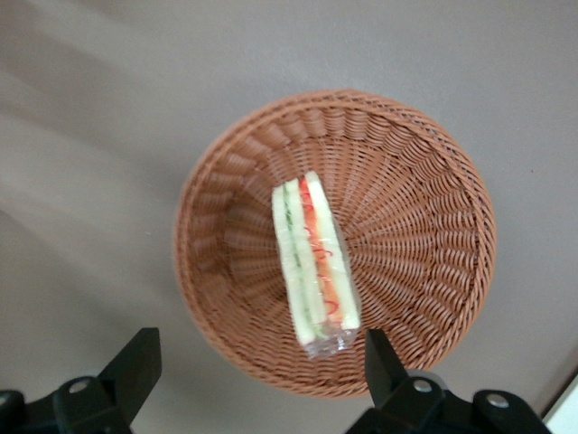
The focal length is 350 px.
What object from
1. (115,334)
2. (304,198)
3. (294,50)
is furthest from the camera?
(115,334)

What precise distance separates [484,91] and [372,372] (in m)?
0.313

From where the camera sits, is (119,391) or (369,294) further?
(369,294)

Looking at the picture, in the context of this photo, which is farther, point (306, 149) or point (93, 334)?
point (93, 334)

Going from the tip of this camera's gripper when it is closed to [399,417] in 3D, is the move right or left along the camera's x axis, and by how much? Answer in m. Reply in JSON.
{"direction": "right", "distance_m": 0.039}

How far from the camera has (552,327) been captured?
1.243 feet

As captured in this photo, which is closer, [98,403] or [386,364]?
[98,403]

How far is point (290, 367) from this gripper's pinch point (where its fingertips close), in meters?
0.223

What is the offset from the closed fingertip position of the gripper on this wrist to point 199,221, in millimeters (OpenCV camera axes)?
(-76, -52, 171)

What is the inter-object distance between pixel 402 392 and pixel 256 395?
0.358 m

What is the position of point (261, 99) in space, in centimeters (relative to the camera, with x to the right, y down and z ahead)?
(-3.0, -12.1, 34.6)

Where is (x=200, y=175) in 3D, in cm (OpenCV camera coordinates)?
(-8.1, -4.1, 31.0)

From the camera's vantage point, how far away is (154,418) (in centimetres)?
42.9

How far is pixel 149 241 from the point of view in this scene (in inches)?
15.09

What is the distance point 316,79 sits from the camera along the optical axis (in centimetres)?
34.0

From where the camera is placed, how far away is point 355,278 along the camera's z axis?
361mm

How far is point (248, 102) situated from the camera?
13.70 inches

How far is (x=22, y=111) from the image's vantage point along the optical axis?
361 millimetres

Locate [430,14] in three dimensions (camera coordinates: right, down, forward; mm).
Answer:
(129, -193, 324)

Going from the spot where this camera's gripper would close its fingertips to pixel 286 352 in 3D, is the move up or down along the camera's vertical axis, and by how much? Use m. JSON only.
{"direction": "down", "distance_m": 0.086}

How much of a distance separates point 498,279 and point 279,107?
0.953ft

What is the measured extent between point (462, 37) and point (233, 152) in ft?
0.787

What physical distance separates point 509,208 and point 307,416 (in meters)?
0.326

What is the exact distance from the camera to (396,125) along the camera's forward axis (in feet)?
0.975

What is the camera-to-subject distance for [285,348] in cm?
37.5

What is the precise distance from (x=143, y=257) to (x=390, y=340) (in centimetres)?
28.2

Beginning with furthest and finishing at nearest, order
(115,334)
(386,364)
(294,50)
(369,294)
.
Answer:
(115,334) → (369,294) → (294,50) → (386,364)
